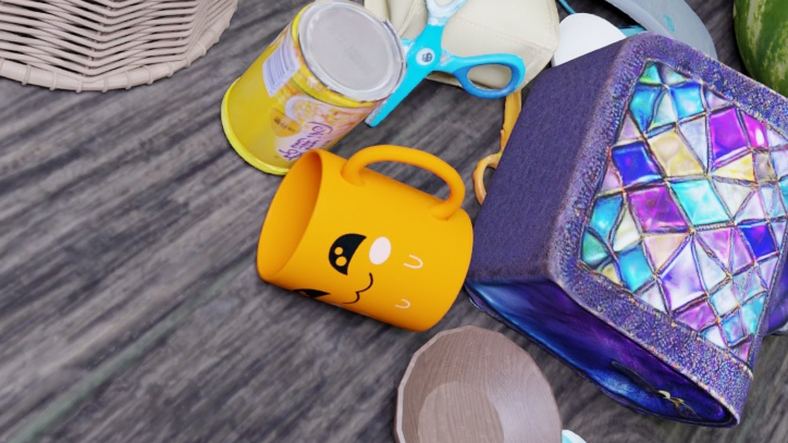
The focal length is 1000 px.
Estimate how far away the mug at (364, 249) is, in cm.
55.7
